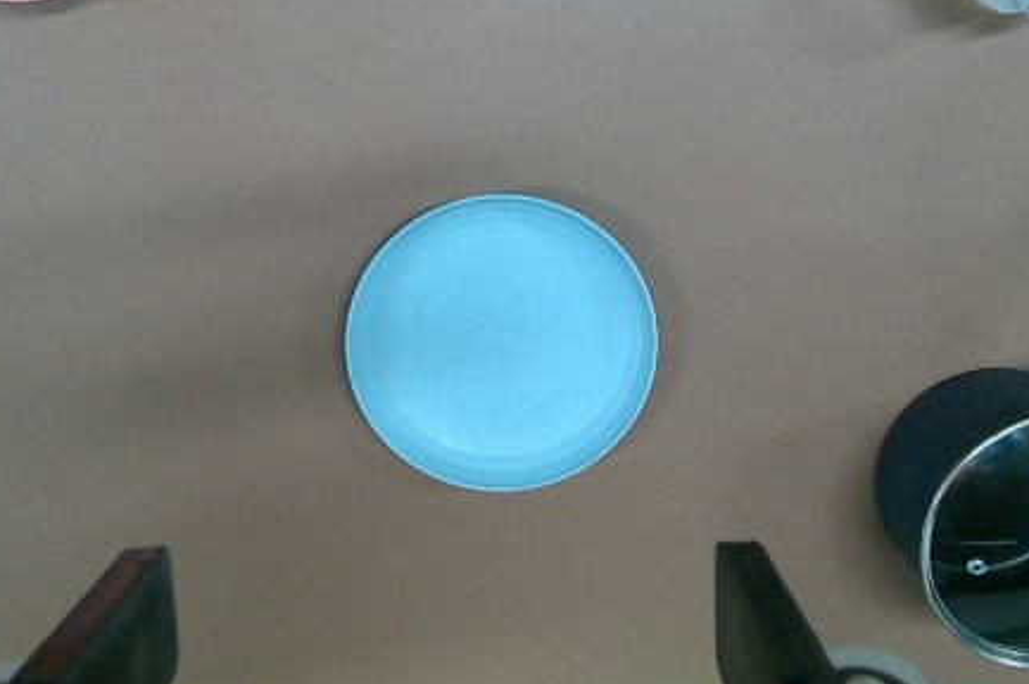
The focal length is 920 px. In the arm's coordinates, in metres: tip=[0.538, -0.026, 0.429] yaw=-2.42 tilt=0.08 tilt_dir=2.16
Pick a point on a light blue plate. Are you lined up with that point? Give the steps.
Light blue plate: pixel (500, 331)
Going straight down, the gripper lands at: (493, 184)
Gap right in the image ~ 0.003 m
Gap up in the image ~ -0.098 m
Image right, in the arm's axes = (cos(yaw), sin(yaw)) = (cos(-2.42), sin(-2.42)) = (-0.751, -0.661)
Image up, in the arm's axes = (-sin(yaw), cos(yaw)) = (0.661, -0.751)
Move = gap right * image right + gap up * image up = 0.003 * (-0.751, -0.661) + (-0.098) * (0.661, -0.751) = (-0.067, 0.072) m
Goal = tip + move = (0.538, -0.026) + (-0.067, 0.072) = (0.471, 0.046) m
Length of the move = sqrt((-0.067)**2 + 0.072**2) = 0.098 m
Lined up (within 0.02 m)? 0.098 >= 0.02, so no
